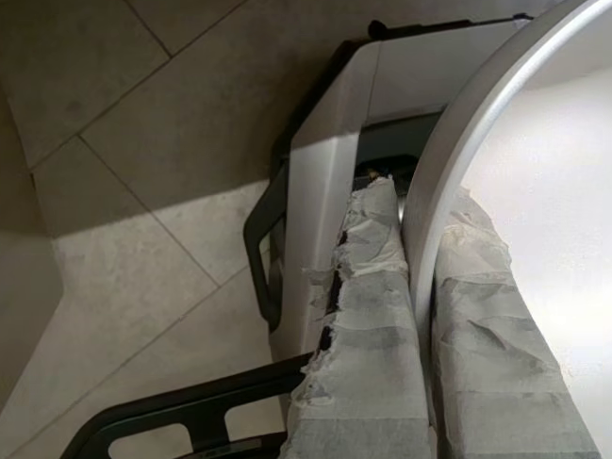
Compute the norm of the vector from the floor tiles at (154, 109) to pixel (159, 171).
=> ~8.9 cm
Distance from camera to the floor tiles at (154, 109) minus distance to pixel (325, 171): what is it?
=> ~18.6 cm
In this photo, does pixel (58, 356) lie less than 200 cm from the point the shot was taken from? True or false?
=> True
